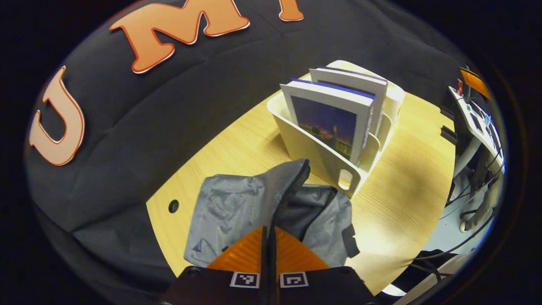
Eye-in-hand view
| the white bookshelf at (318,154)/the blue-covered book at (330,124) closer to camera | The blue-covered book |
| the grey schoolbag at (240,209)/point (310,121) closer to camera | Point (310,121) |
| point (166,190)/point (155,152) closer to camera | Point (155,152) |
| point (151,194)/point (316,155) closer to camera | Point (316,155) |
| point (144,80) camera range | 281 millimetres |
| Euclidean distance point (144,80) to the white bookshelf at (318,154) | 480 millimetres |
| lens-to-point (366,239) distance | 260 millimetres |
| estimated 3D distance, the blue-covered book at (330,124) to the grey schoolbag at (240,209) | 292 millimetres |
